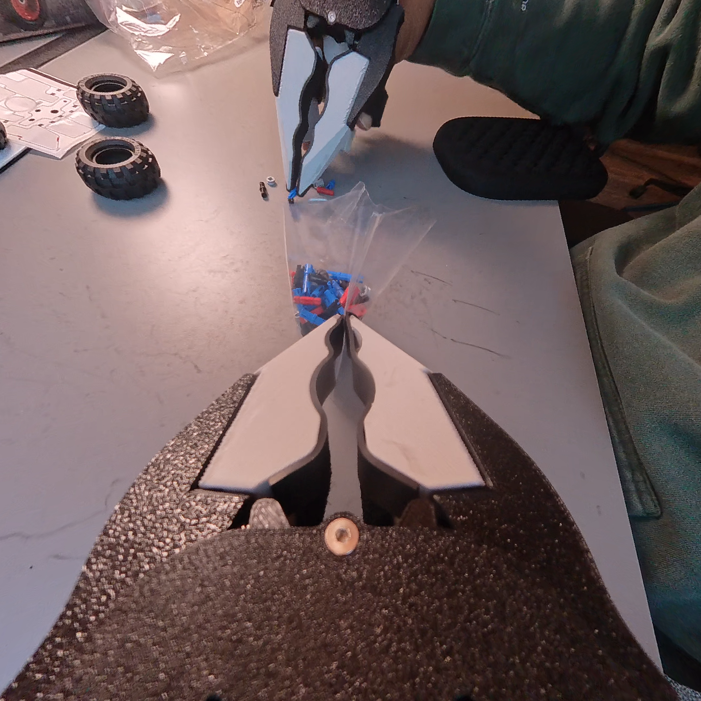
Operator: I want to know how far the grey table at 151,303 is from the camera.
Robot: about 0.20 m
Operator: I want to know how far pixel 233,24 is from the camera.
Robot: about 0.39 m
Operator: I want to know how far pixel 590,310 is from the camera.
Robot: about 0.23 m
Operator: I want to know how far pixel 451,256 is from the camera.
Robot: about 0.25 m
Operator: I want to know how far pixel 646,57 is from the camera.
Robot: about 0.27 m
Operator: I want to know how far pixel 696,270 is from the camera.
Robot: about 0.19 m
